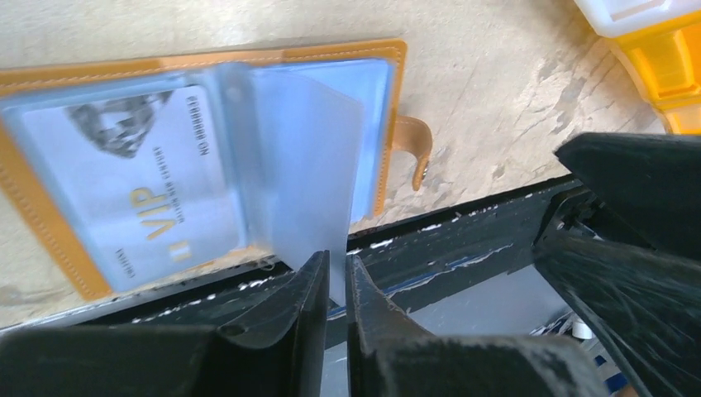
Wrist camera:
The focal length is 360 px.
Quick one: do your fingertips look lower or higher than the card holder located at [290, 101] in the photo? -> Lower
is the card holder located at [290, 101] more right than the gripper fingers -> Nope
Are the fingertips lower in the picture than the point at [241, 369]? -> Nope
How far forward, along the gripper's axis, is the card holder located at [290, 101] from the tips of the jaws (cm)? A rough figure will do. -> 4
